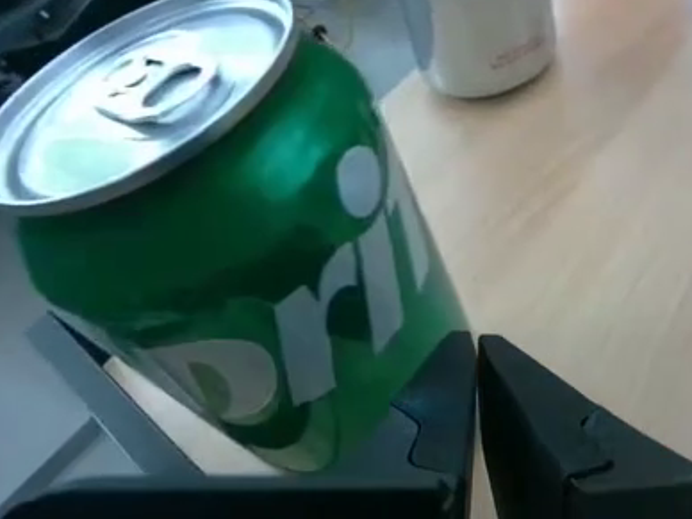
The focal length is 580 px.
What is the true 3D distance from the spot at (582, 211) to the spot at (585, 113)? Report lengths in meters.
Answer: 0.056 meters.
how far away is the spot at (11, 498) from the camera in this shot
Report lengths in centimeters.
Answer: 155.9 centimeters.
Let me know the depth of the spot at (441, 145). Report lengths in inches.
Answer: 9.9 inches.
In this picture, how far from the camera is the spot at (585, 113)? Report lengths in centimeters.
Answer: 23.1 centimeters.
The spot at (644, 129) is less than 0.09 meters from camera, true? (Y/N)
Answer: N.
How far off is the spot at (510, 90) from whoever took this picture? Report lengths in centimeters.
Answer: 25.7 centimeters.
